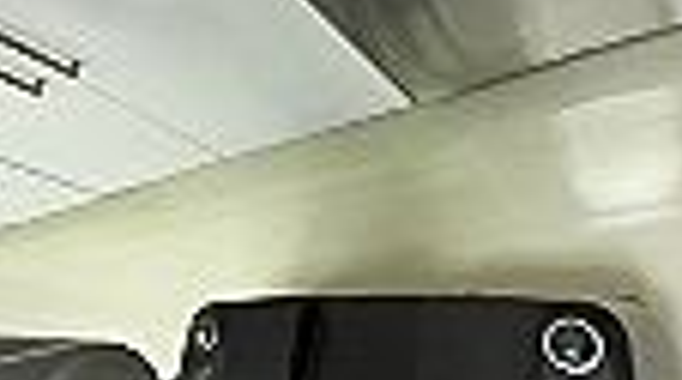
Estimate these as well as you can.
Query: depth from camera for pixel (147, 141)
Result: 119.1 cm
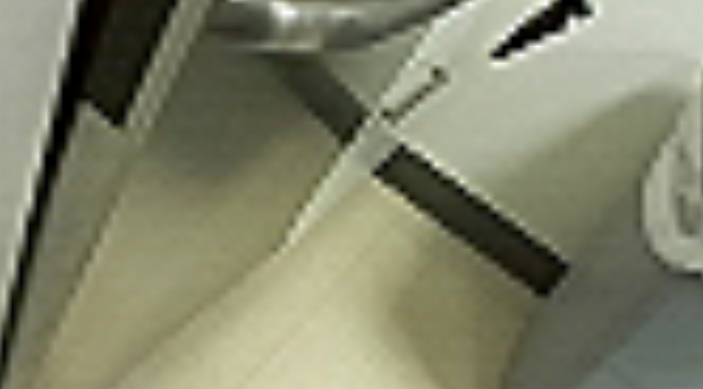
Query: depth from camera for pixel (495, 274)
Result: 168.5 cm
